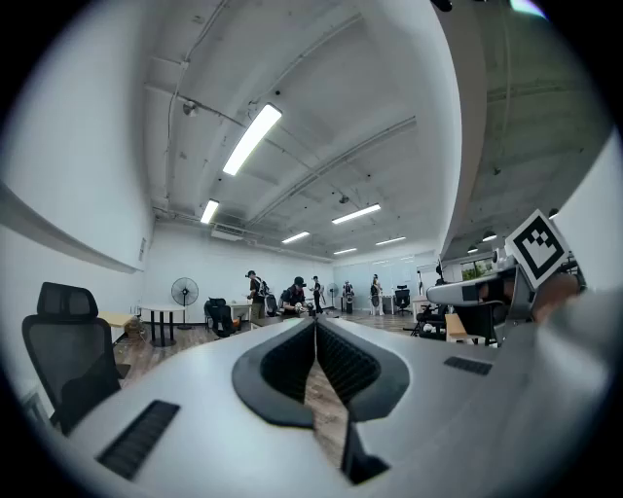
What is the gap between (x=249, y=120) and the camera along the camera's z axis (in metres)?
1.390

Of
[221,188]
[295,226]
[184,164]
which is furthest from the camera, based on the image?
[295,226]

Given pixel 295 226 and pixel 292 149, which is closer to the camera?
pixel 292 149

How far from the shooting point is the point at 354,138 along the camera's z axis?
188.7cm

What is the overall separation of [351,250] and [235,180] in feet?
16.160

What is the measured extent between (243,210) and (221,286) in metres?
2.377

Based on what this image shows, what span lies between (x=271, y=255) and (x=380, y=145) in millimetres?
4867

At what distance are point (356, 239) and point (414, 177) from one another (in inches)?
144.03

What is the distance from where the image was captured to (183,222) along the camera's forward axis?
3436 mm

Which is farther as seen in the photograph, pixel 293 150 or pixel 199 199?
pixel 199 199

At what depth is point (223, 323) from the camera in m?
2.180

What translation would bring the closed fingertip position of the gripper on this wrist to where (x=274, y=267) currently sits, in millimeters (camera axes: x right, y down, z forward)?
(-1442, 771, 5413)

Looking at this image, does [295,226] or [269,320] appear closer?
[269,320]

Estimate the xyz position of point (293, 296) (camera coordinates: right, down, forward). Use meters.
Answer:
(-0.324, 0.857, 2.448)

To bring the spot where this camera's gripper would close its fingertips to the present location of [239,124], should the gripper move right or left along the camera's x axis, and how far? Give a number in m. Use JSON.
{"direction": "left", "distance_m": 0.797}

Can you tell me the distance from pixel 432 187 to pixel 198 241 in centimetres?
652.2

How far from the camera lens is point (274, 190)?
3073mm

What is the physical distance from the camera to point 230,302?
12.516 ft

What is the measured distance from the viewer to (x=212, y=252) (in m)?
4.001

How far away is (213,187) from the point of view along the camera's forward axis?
8.927 ft

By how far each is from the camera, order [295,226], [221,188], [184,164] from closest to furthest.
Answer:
[184,164] → [221,188] → [295,226]

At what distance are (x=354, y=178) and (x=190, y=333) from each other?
16.567ft

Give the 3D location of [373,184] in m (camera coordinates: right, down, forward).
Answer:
(1.349, -1.383, 2.981)

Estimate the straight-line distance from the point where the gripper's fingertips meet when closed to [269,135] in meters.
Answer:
2.440

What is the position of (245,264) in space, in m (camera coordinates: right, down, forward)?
(-2.254, 0.595, 4.720)

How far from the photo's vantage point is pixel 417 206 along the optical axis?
3.776m

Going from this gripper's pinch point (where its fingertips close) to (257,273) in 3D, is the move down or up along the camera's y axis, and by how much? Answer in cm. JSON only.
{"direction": "down", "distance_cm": 90.8}
